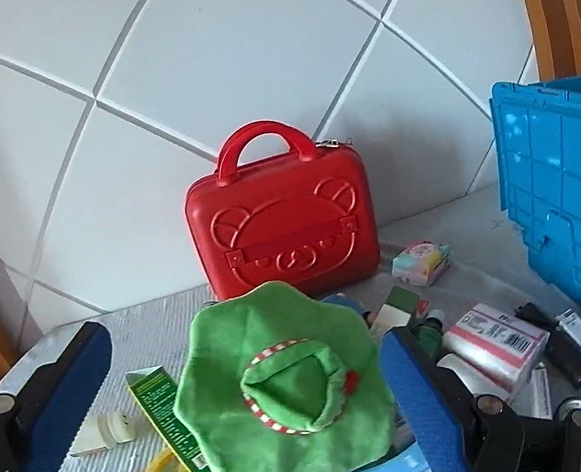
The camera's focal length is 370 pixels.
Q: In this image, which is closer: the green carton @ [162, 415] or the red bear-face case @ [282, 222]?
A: the green carton
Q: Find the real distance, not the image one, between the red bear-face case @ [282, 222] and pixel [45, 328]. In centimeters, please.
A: approx. 63 centimeters
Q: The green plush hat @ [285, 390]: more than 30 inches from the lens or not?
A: no
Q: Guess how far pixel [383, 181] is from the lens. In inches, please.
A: approx. 31 inches
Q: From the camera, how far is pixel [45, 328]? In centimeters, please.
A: approx. 71 centimeters
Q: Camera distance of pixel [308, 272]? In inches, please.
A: approx. 23 inches
